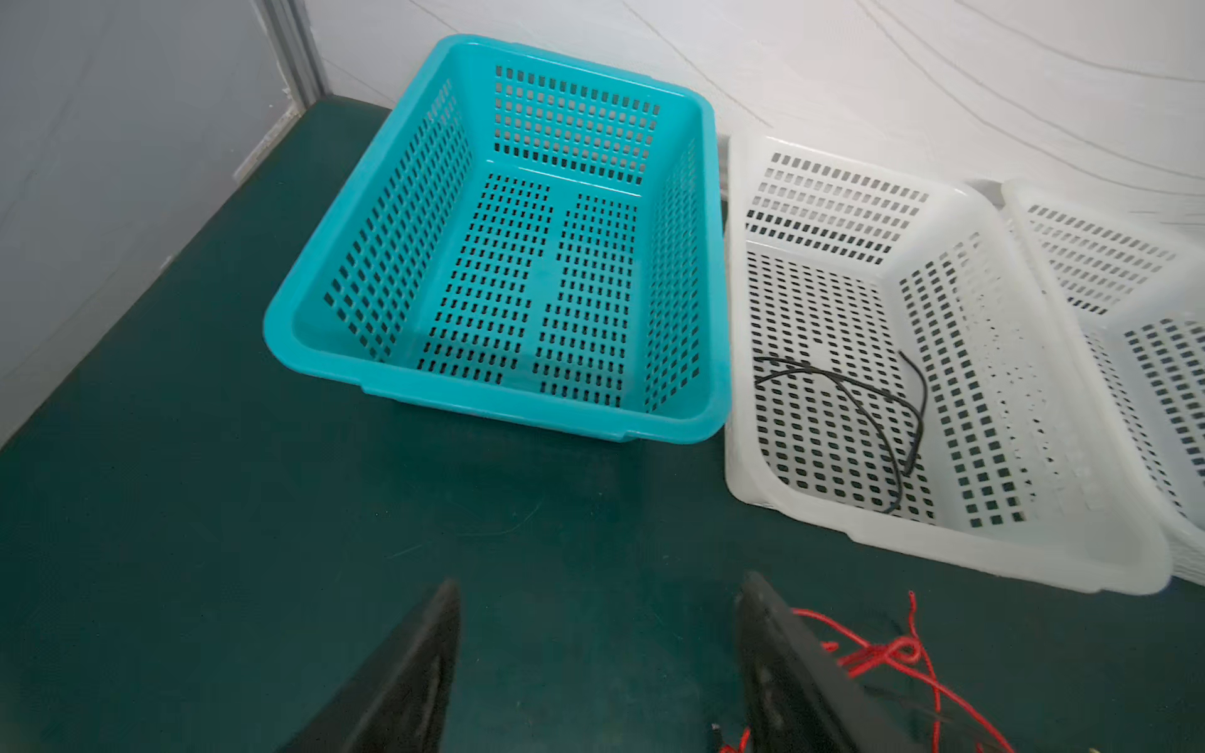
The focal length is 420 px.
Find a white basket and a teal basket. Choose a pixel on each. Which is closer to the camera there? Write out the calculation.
White basket: at (876, 262), depth ≈ 46.9 cm
Teal basket: at (504, 280), depth ≈ 39.3 cm
Compare the depths: 39.3 < 46.9
Closer to the camera: teal basket
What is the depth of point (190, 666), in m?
0.232
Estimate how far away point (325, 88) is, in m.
0.500
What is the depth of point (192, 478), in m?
0.277
